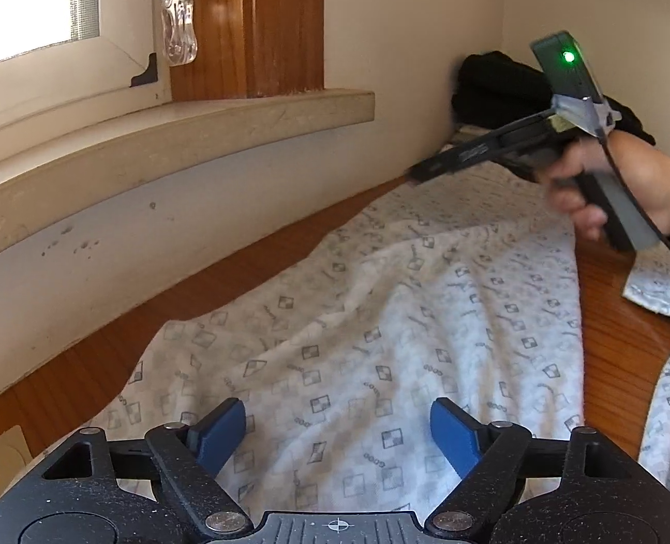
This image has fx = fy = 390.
Measured from the camera, the surface at x=627, y=372 is 18 cm away.
The direct distance between the surface at x=396, y=340 and the surface at x=526, y=398 works out to 7 cm.
Given the surface at x=359, y=380 and the surface at x=494, y=240, the farther one from the lens is the surface at x=494, y=240.
The distance between the lens and the surface at x=526, y=398 is 15 cm.
